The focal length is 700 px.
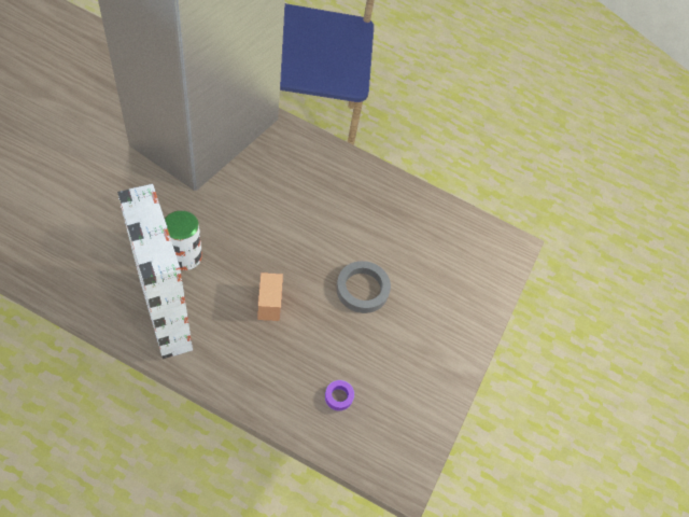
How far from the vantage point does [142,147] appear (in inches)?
59.85

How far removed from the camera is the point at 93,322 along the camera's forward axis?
4.375 ft

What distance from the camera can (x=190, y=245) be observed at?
4.389 feet

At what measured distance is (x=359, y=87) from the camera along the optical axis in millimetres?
2409

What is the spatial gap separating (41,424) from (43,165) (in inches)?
39.08

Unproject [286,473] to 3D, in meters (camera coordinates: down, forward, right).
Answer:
(0.660, 2.159, -0.176)

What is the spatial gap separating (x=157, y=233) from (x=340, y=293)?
42.6 centimetres

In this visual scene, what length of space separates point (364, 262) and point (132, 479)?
1135 mm

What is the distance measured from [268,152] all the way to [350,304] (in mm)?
429

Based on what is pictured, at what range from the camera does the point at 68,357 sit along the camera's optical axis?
2.273 metres

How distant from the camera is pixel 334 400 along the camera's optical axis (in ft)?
4.227

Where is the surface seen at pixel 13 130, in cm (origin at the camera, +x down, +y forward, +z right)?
(-27.3, 153.9, -70.6)

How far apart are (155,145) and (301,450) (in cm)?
69.7

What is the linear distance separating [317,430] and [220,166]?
619 millimetres

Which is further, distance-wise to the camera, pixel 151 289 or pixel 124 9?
pixel 124 9

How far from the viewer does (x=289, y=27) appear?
2.520m

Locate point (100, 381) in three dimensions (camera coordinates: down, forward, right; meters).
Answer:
(0.387, 2.243, -0.764)

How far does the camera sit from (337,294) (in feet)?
4.671

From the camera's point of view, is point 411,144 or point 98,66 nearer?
point 98,66

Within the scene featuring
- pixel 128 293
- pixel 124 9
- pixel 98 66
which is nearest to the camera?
pixel 124 9

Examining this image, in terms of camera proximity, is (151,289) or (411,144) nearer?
(151,289)

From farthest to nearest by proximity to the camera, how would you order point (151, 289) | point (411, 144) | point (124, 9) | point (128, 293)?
point (411, 144)
point (128, 293)
point (124, 9)
point (151, 289)

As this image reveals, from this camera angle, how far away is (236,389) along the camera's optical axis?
4.258 feet
